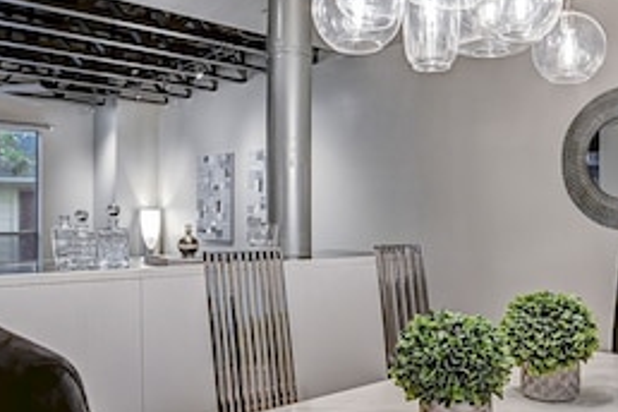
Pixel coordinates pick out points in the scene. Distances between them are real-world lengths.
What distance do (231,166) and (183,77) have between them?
102 centimetres

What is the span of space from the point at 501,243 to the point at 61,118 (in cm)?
577

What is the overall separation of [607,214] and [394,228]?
1836 mm

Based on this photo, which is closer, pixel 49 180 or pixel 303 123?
pixel 303 123

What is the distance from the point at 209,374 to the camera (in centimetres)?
284

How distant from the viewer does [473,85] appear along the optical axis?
15.5 feet

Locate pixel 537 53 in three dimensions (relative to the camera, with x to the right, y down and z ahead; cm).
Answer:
(89, -59, 242)

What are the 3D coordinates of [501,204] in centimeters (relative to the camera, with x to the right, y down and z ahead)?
(140, -1, 452)

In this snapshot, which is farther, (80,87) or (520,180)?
(80,87)

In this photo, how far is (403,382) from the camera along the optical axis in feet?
4.59

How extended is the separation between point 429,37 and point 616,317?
6.21ft

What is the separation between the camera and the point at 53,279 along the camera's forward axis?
2462 millimetres

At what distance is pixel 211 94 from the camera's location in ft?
24.4

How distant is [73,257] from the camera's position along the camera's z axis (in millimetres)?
2924

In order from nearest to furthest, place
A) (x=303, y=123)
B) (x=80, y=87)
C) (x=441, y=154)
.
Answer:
(x=303, y=123) → (x=441, y=154) → (x=80, y=87)

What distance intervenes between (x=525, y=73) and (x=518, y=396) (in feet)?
10.2

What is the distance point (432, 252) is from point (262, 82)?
2.75 meters

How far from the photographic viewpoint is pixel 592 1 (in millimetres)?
4099

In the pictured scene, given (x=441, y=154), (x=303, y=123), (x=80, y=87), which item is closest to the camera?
(x=303, y=123)

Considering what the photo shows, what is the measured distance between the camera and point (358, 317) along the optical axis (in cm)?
300

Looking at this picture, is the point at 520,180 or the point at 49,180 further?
the point at 49,180

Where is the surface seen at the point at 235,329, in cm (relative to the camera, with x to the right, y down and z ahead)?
(-21, 38, 206)

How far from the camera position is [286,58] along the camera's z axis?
391 centimetres
